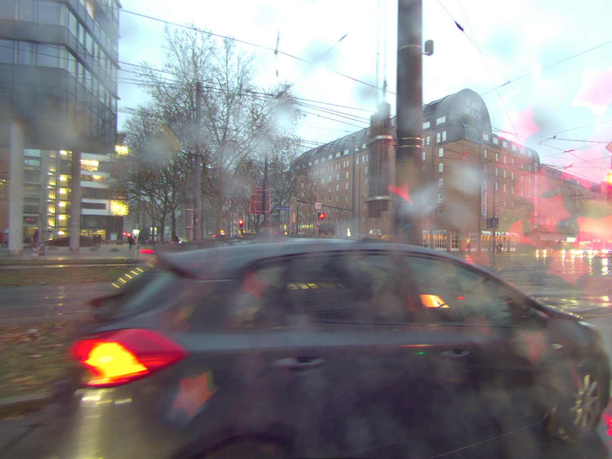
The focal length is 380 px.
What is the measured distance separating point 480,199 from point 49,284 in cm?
6853

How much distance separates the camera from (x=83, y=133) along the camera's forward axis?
114ft

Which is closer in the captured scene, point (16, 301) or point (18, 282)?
point (16, 301)

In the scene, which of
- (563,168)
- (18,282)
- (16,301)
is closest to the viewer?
(16,301)

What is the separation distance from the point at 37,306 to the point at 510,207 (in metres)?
82.4

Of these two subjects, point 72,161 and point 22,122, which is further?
point 72,161

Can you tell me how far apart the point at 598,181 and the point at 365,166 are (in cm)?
768

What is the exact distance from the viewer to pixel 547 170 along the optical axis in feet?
33.7

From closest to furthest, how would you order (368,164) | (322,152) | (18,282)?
(368,164) < (18,282) < (322,152)

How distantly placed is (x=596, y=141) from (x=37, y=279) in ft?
58.5

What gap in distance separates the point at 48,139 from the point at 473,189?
2450 inches

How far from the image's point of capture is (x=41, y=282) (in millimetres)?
13105

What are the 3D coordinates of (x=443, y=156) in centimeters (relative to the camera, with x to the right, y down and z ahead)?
(2546, -1301, 6796)

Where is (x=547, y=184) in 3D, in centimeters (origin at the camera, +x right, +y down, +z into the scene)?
(687, -124, 1025)

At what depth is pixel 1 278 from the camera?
542 inches

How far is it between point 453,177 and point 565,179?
59839 mm

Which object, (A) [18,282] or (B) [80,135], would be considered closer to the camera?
(A) [18,282]

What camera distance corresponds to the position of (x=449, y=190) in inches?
2622

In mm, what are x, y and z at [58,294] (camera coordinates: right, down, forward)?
(-6367, 1624, 10238)

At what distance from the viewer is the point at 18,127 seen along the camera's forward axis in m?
30.4

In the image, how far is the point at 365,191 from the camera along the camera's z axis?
6001 millimetres

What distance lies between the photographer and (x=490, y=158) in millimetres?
70621

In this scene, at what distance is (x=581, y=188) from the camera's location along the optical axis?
9836 millimetres
